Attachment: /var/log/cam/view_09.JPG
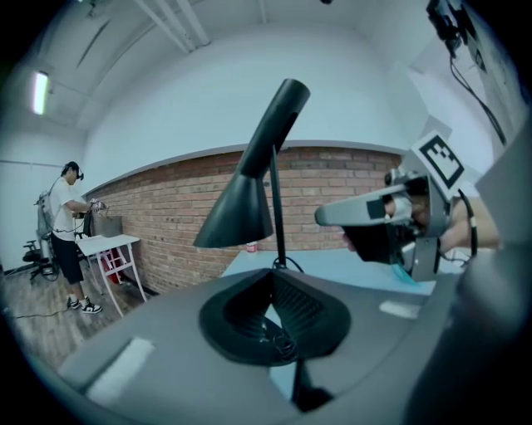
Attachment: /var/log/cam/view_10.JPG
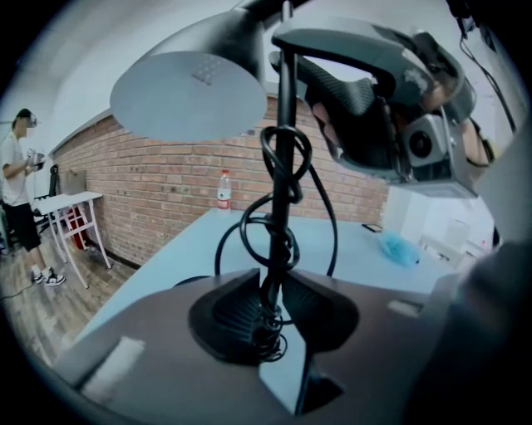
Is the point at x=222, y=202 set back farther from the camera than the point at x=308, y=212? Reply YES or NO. NO
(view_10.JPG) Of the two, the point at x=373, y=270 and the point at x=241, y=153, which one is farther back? point at x=241, y=153
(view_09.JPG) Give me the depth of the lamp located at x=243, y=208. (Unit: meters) 0.152
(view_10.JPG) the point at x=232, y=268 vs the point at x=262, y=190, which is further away point at x=262, y=190
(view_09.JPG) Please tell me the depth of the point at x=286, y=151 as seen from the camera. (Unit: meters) 0.756
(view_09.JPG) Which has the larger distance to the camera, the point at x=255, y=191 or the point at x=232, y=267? point at x=232, y=267
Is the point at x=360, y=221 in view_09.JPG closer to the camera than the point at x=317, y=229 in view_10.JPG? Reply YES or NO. YES
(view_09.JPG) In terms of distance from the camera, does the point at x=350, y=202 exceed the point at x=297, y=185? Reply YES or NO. NO
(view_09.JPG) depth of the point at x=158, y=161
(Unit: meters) 0.732
